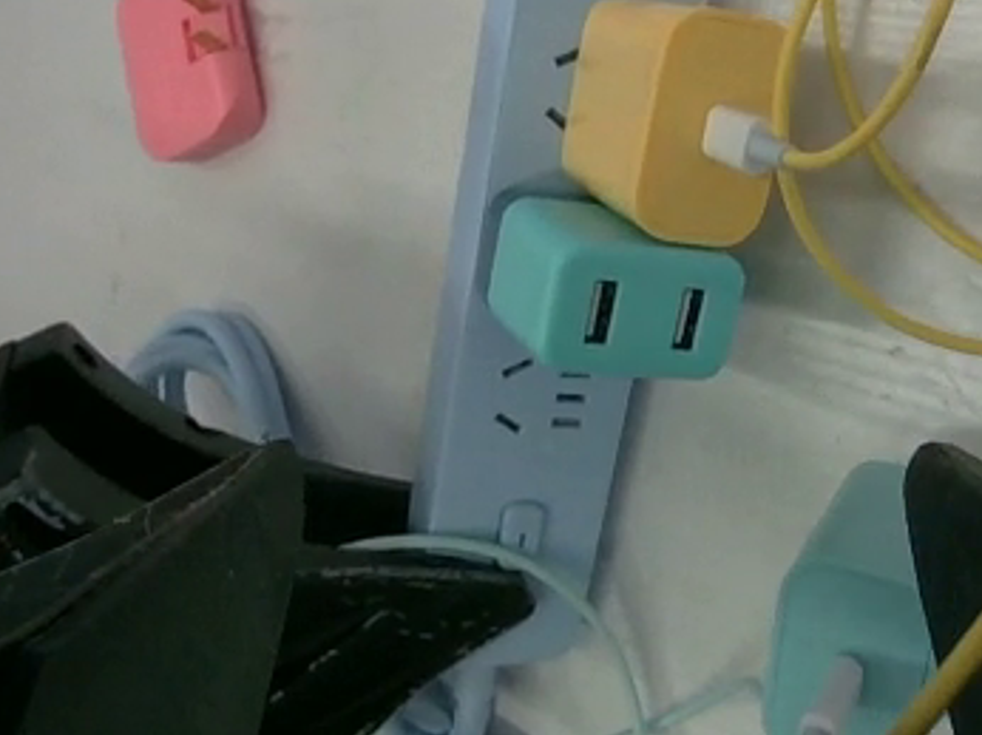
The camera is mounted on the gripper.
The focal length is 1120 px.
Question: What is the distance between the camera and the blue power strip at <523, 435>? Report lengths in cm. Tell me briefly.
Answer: The distance between the lens and the blue power strip at <523, 435> is 25.8 centimetres.

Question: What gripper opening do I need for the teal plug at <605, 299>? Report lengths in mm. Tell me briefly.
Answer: The width across the teal plug at <605, 299> works out to 28 millimetres.

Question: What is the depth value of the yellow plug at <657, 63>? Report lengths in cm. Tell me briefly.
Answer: Seen from the camera, the yellow plug at <657, 63> lies at a depth of 19.5 centimetres.

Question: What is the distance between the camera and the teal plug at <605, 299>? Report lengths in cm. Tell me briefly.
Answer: The teal plug at <605, 299> appears at a camera distance of 20.2 centimetres.

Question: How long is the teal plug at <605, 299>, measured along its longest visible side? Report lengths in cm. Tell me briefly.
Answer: Physically, the teal plug at <605, 299> is about 4.9 centimetres in length.

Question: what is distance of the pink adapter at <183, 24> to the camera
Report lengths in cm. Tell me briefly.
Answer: Along the camera's viewing axis, the pink adapter at <183, 24> is 35.7 centimetres out.

